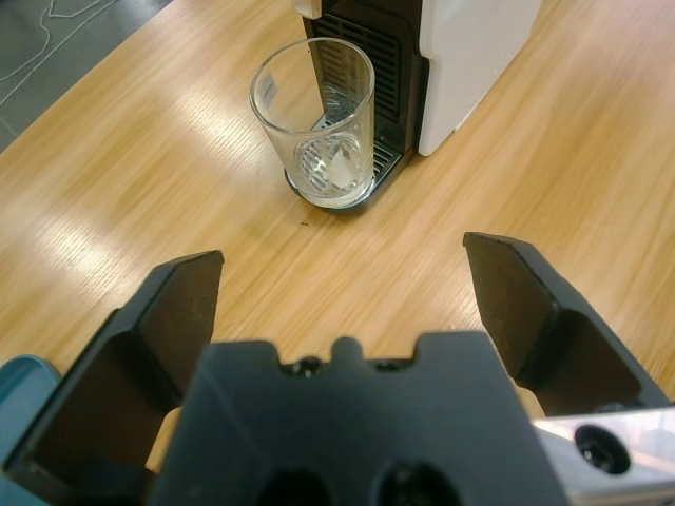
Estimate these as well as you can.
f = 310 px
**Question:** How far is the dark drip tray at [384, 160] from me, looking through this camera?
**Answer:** 255 millimeters.

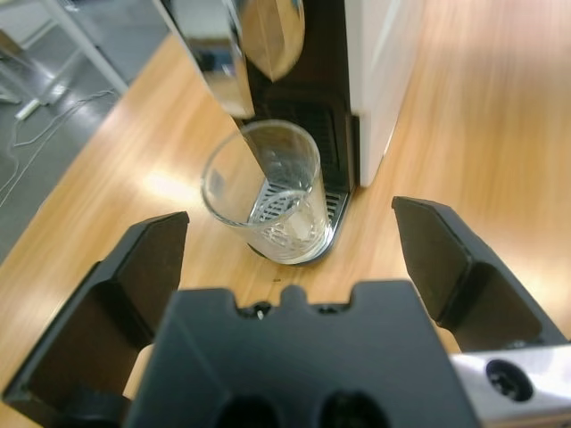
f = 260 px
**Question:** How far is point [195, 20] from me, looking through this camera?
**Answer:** 101 millimeters.

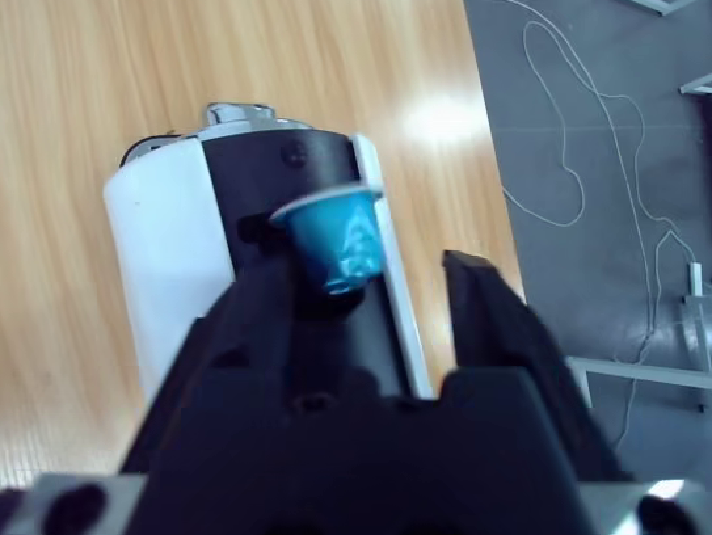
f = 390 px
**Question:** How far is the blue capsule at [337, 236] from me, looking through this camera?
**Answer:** 112 millimeters.

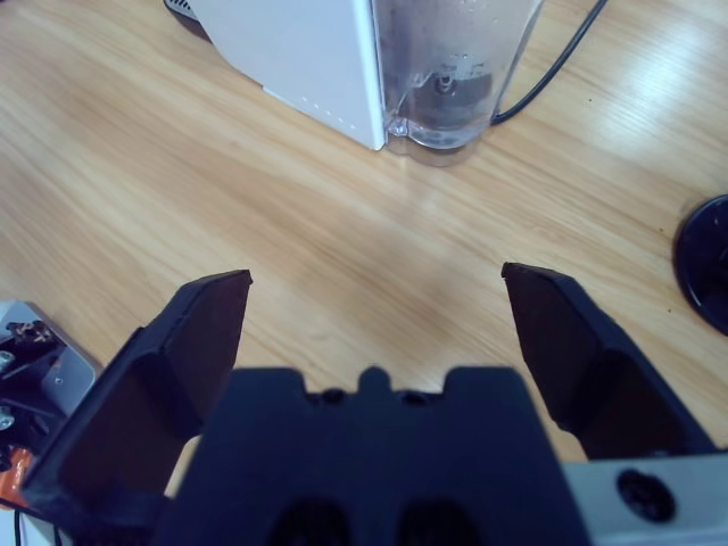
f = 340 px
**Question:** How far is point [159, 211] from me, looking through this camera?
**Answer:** 290 millimeters.

